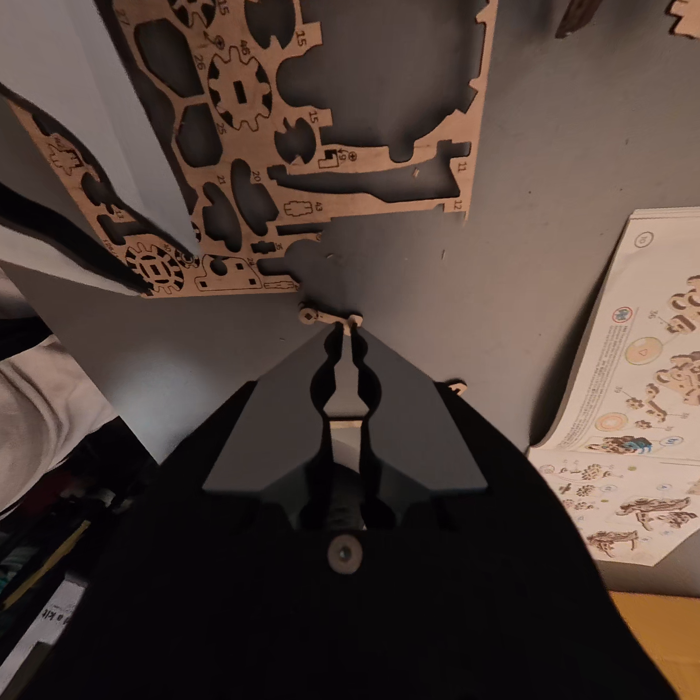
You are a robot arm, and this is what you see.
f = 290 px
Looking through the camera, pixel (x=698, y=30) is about 3 in away.
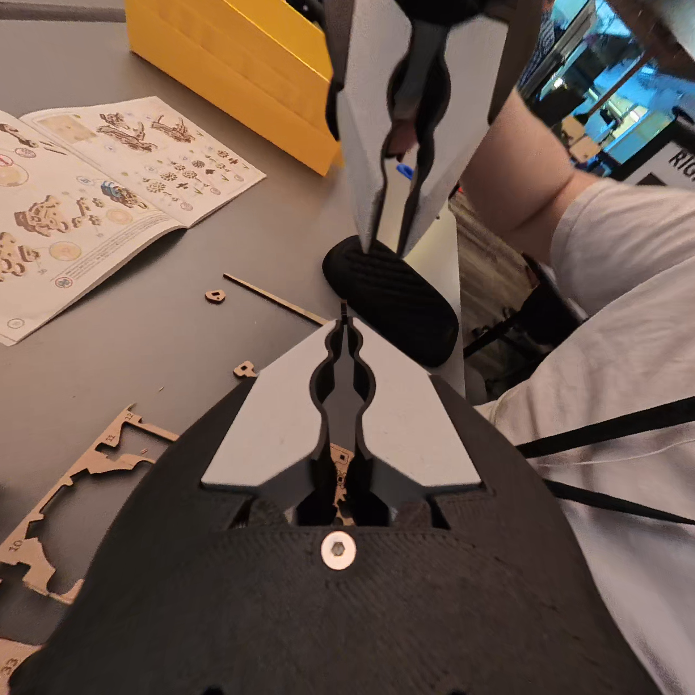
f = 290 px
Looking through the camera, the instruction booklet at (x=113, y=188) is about 9 in away.
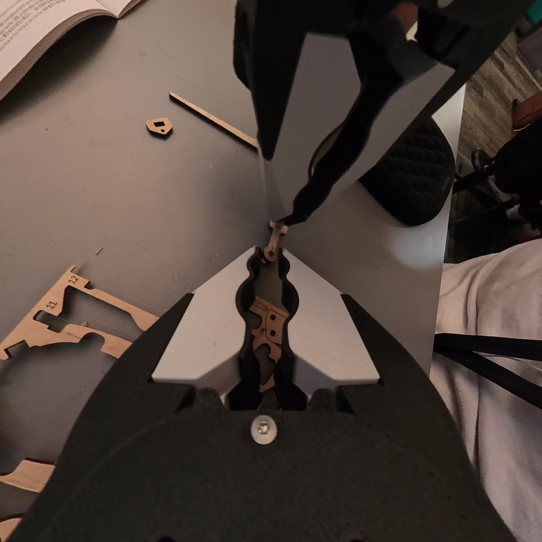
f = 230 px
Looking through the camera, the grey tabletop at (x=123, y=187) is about 5 in away.
